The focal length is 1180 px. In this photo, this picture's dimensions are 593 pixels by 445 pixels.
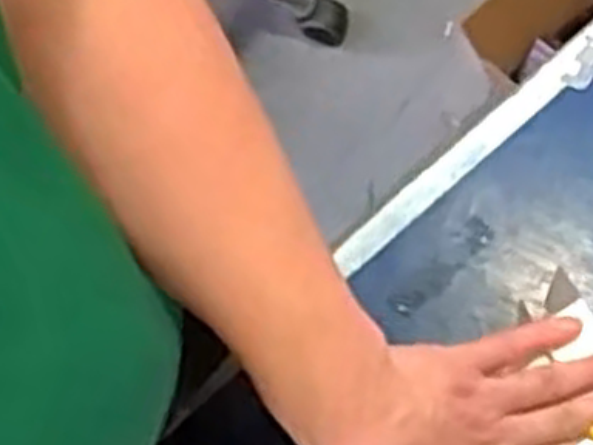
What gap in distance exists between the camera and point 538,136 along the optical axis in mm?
687

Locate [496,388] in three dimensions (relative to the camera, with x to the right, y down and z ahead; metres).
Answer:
(0.093, 0.078, 0.544)

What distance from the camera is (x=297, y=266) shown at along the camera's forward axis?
44.0 cm

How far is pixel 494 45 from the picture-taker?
129.5cm

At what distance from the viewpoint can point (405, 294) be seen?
667 mm

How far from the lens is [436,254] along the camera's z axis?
0.674 meters

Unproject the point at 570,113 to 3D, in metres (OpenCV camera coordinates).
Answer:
(0.163, -0.065, 0.687)

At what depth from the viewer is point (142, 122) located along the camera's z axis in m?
0.395

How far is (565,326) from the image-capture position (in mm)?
568

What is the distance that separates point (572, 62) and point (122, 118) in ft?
1.247

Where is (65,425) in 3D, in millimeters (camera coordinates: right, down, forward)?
(-58, 53, 324)

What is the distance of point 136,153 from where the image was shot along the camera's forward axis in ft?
1.299

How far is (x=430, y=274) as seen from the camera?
670 mm

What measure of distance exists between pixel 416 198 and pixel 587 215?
10.0 centimetres

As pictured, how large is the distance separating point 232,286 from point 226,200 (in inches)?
1.31
